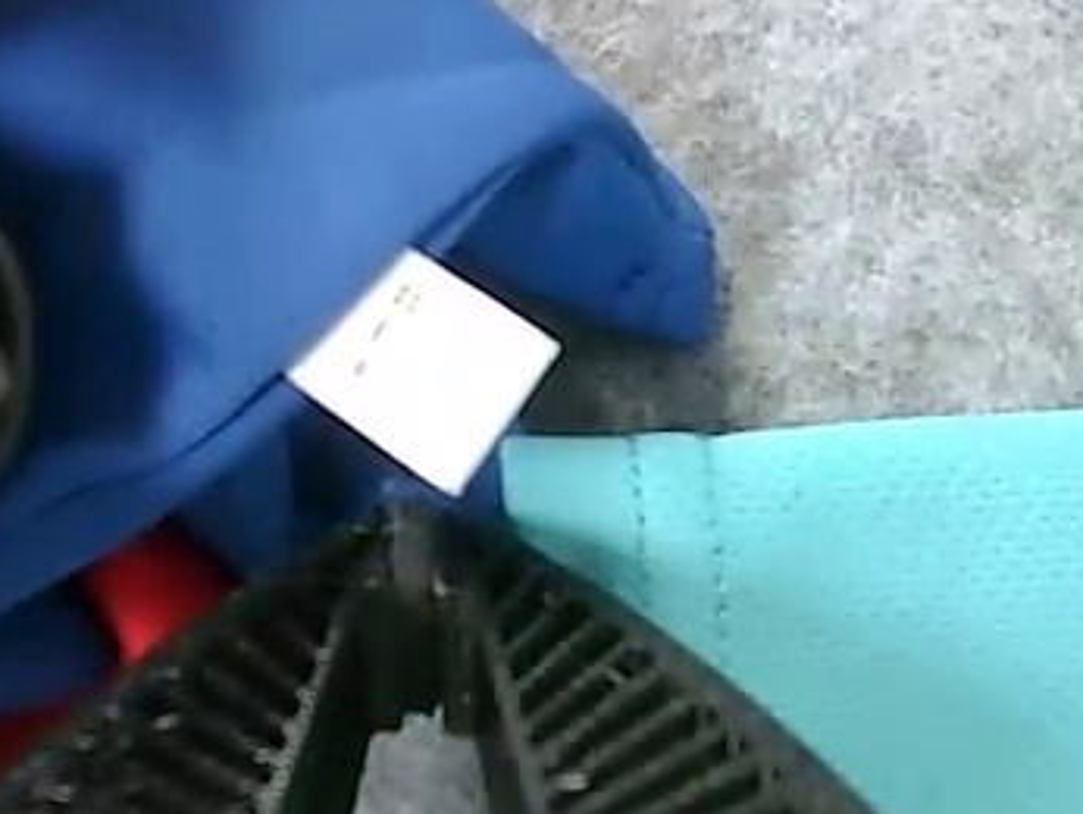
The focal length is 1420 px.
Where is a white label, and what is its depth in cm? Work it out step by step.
Position in the image: (424, 374)
Edge pixels: (348, 311), (510, 425)
Span in pixels = √((510 - 348)² + (425 - 311)²) = 198 px
Physical span ≈ 1.5 cm
Distance = focal length · physical span / span in pixels = 1420 · 1.5 / 198 = 10.8 cm
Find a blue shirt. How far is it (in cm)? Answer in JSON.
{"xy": [145, 101], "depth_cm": 11.5}
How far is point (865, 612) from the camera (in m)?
0.13
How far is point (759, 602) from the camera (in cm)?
12.8
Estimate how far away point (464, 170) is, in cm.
11.3
